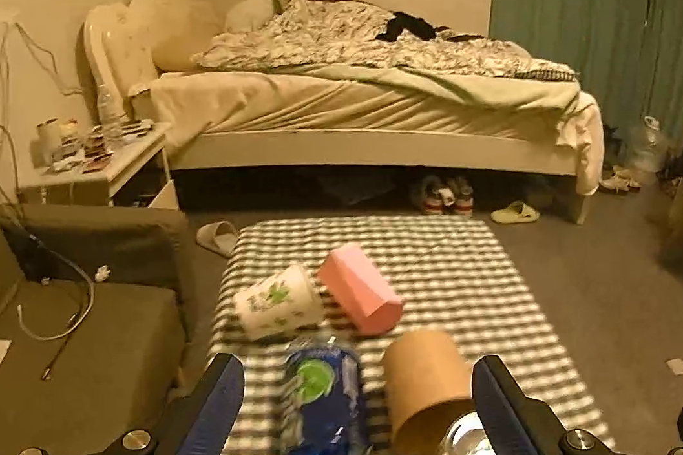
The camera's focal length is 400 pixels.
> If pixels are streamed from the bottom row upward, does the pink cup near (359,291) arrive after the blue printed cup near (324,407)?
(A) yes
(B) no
A
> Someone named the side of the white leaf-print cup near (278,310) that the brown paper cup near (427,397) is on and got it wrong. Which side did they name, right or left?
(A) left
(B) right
A
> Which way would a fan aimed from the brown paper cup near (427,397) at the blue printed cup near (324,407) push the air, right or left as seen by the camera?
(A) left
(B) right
A
